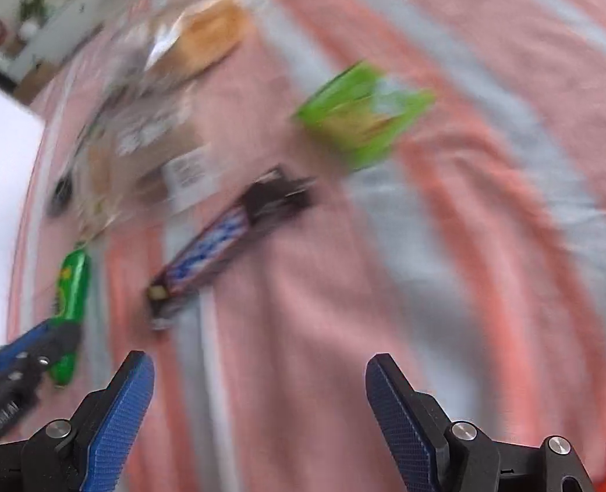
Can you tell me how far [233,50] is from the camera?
0.832 ft

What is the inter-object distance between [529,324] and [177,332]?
0.162 m

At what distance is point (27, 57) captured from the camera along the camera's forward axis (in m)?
2.053

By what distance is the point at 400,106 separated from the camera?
0.542 ft

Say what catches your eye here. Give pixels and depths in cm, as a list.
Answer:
- sausage (70, 302): 20.4 cm
- chocolate bar (224, 243): 16.8 cm

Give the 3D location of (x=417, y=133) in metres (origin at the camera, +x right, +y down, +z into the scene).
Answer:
(0.056, -0.054, 0.163)

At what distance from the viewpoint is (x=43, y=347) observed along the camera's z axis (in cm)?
16.6

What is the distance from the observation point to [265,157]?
194 mm

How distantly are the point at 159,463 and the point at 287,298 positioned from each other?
108mm

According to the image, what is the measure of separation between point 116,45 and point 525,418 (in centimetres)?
57.9

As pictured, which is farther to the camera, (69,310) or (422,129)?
(69,310)

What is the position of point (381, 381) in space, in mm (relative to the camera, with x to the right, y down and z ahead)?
(25, 40, 102)

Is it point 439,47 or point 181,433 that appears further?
point 439,47

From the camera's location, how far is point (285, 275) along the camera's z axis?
0.529 ft

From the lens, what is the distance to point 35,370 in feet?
0.476

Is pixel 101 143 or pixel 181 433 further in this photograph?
pixel 101 143

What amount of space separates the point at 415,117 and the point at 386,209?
5.4 cm

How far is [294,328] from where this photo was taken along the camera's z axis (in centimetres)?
15.0
